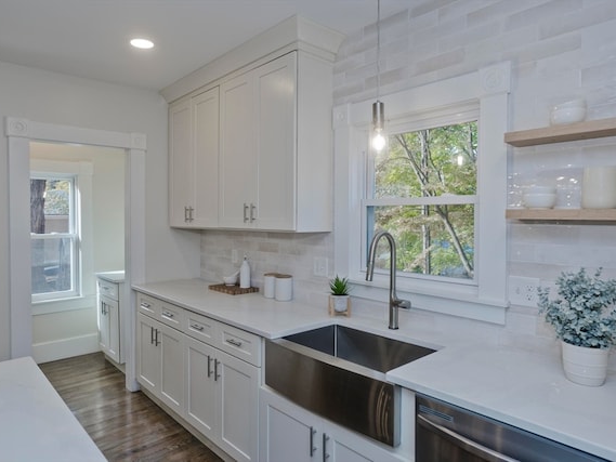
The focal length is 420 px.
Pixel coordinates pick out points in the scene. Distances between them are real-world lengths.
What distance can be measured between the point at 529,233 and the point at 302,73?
146 cm

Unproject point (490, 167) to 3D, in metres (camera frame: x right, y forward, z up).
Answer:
(0.81, 1.87, 0.28)

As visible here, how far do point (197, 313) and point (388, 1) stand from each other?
2.04 metres

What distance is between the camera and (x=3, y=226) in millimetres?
2820

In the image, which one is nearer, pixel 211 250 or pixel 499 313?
pixel 499 313

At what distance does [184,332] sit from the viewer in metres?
2.72

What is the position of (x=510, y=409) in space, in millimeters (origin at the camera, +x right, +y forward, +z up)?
(591, 1238, -522)

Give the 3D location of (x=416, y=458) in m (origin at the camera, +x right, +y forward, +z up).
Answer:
(0.37, 1.44, -0.78)

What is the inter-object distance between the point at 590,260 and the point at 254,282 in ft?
7.05

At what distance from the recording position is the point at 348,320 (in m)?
2.28

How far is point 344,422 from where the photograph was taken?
164 cm

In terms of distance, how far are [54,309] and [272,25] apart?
11.8 ft

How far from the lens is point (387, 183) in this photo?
2.40m

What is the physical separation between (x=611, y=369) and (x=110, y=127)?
347 centimetres

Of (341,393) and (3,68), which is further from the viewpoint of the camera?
(3,68)

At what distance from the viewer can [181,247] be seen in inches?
146

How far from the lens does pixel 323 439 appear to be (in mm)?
1754

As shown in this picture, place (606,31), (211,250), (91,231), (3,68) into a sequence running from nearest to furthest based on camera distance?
(606,31)
(3,68)
(211,250)
(91,231)

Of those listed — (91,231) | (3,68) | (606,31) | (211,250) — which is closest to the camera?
(606,31)

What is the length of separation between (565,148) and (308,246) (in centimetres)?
153

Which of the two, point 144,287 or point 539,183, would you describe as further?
point 144,287

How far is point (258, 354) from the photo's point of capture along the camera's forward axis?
209cm

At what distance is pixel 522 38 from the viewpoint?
1788mm
